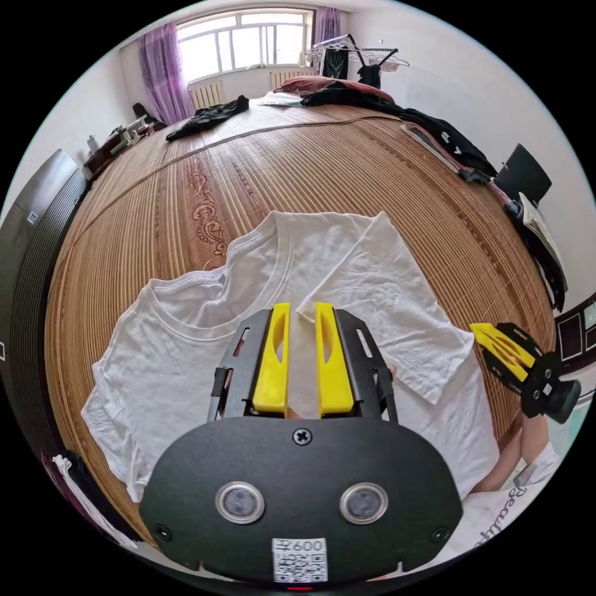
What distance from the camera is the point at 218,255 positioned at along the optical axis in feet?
0.733

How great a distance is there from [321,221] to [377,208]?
0.119 m

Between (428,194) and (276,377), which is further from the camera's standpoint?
(428,194)

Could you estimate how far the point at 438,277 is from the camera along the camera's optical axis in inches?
8.94

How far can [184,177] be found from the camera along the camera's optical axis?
0.911 feet

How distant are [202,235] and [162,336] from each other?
160 mm

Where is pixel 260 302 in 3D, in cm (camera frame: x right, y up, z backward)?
(-4.9, 0.1, -20.1)

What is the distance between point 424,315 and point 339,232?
169mm

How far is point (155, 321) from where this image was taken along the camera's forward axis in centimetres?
19.7

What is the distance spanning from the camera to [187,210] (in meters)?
0.248

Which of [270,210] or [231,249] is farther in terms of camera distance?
[270,210]

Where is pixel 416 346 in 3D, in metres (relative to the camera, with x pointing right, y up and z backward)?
(0.153, -0.057, -0.199)

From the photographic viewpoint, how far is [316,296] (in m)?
0.206

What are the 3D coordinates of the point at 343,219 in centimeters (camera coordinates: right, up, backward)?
(6.0, 12.5, -23.8)

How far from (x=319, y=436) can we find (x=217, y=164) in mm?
469

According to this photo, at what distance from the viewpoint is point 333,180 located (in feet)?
0.914

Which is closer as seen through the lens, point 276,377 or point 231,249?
point 276,377

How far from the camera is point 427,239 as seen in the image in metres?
0.247

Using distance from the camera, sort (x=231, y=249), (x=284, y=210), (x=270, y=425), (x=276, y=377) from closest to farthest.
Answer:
(x=270, y=425)
(x=276, y=377)
(x=231, y=249)
(x=284, y=210)

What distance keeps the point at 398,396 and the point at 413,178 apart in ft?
1.506

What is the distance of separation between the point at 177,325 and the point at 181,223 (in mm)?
177

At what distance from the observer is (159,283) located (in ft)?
0.682

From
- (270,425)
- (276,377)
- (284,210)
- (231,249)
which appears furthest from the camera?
(284,210)
